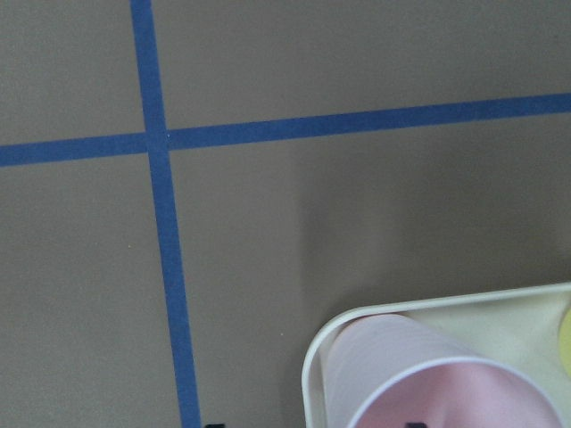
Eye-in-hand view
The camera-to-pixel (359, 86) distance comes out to 20.5 cm.
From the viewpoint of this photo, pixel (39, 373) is 20.5 cm away.
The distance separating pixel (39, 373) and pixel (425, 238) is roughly 20.4 cm.
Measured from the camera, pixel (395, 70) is 20.6 cm away.
